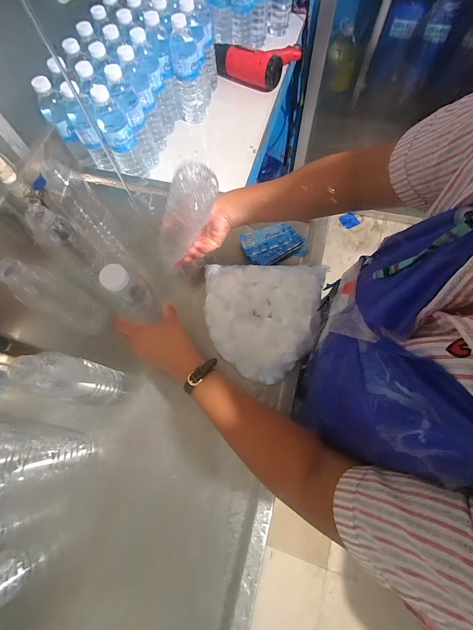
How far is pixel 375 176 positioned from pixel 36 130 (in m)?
0.647

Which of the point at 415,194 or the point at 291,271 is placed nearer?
the point at 415,194

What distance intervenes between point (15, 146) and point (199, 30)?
495 millimetres

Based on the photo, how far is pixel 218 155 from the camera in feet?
2.555

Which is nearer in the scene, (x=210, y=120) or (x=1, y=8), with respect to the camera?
(x=1, y=8)

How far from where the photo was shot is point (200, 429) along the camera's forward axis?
1.492ft

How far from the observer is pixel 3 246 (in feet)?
1.900

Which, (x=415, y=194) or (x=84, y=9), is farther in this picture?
(x=84, y=9)

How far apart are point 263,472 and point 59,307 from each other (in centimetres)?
37.1

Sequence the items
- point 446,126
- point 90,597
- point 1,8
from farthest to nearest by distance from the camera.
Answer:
point 1,8, point 90,597, point 446,126

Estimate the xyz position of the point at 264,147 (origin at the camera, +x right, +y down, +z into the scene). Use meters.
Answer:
(0.079, -0.467, 0.768)

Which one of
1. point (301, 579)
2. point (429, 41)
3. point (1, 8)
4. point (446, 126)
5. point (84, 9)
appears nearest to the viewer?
point (446, 126)

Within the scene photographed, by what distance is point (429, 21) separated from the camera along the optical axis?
1.423 meters

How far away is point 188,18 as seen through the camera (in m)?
0.597

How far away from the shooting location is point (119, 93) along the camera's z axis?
573 mm

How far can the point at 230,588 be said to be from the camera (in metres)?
0.376

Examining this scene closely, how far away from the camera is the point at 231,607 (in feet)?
1.196

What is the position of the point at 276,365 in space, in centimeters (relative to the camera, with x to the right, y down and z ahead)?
(6.3, 8.0, 43.9)

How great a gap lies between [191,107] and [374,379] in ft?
2.720

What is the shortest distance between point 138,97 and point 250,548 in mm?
861

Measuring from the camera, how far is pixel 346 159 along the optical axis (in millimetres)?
387

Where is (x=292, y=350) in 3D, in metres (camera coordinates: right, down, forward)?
(0.085, 0.055, 0.422)

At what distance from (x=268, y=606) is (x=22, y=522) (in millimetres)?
1041
